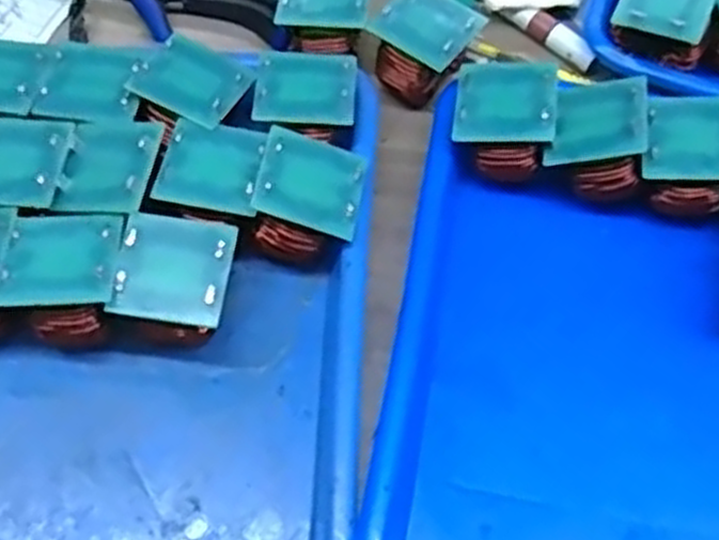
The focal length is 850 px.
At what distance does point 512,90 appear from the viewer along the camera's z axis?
403 mm

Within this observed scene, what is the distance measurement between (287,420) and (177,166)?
4.87 inches

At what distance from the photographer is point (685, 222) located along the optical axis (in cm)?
41.5

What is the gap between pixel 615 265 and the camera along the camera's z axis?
1.368 ft

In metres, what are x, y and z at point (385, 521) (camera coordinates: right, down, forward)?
(0.010, 0.097, 0.330)

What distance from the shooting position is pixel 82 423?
36.7 centimetres

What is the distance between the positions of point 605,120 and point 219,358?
20.9cm

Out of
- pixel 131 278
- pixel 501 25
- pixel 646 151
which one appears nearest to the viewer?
pixel 131 278

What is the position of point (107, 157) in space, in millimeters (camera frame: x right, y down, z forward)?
(-114, -51, 382)

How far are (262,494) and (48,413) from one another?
10.0 cm

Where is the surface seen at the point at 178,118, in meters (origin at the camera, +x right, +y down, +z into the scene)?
(-0.084, -0.070, 0.392)

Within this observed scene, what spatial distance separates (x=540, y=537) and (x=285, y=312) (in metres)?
0.15

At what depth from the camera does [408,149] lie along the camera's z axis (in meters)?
0.45

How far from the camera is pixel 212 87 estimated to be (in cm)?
39.9

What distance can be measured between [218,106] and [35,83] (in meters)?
0.09

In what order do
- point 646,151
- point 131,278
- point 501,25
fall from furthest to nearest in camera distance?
point 501,25 → point 646,151 → point 131,278

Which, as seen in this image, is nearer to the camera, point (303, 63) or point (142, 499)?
point (142, 499)

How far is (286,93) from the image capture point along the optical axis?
0.40 meters

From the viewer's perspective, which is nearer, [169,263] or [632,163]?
[169,263]

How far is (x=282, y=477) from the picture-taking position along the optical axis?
35.8cm

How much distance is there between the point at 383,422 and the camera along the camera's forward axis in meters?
0.34

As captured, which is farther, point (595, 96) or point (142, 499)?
point (595, 96)

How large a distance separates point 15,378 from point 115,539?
8.6 cm
